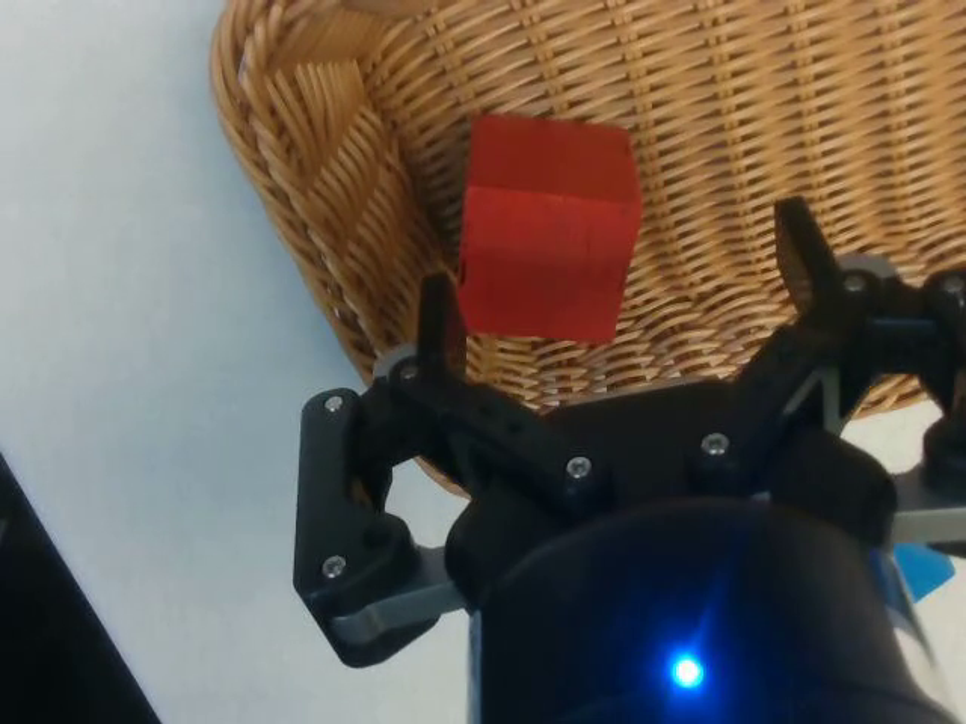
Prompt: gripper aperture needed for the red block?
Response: 4.9 cm

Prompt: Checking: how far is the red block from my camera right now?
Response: 25.6 cm

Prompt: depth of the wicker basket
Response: 25.5 cm

